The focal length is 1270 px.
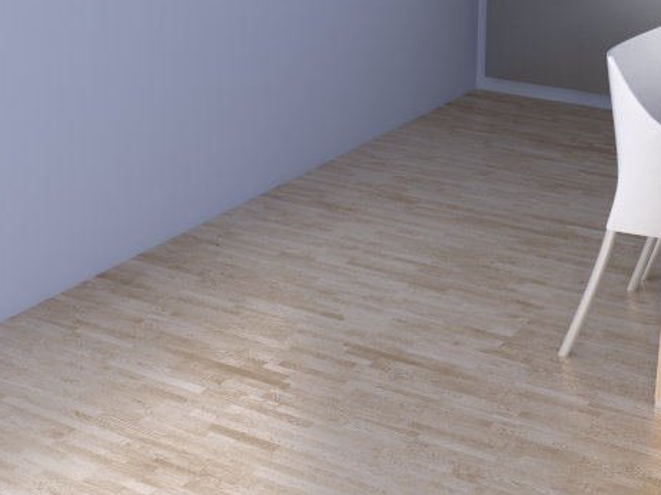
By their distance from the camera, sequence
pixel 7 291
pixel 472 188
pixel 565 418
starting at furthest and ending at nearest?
1. pixel 472 188
2. pixel 7 291
3. pixel 565 418

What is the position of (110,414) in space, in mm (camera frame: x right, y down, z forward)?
(-525, 399, 3050)

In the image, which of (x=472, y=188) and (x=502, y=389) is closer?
(x=502, y=389)

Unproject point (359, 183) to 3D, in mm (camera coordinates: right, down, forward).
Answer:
(106, -227, 4544)

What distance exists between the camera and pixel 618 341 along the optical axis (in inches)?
132

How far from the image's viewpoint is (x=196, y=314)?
3562 mm

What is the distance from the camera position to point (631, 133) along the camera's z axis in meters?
3.00

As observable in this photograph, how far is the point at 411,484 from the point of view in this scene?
2.74 meters

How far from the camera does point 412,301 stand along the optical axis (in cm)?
361

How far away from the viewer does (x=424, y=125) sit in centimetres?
520

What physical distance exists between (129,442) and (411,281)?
1.13m

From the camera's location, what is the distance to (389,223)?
164 inches

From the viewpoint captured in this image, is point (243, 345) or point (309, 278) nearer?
point (243, 345)

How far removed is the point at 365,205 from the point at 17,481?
1867mm

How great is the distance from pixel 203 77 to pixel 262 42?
0.32 meters

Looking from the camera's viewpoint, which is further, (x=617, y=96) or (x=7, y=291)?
(x=7, y=291)

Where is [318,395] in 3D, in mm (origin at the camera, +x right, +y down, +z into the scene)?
(-29, 364, 3114)

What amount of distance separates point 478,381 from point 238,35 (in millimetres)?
1591

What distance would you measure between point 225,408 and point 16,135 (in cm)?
99

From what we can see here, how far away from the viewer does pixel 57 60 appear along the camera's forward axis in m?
3.53

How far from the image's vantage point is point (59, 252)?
368cm

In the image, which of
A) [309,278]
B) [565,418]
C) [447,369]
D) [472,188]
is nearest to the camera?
[565,418]

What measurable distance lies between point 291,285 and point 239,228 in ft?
1.65
